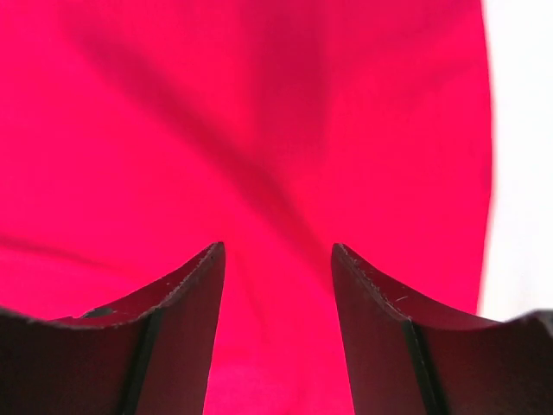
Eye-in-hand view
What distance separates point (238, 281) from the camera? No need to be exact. 247 mm
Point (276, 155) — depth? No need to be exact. 205 mm
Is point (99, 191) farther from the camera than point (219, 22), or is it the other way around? point (99, 191)
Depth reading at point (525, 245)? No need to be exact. 210 mm
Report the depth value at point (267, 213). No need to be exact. 220 mm
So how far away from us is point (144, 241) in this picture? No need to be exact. 246 mm
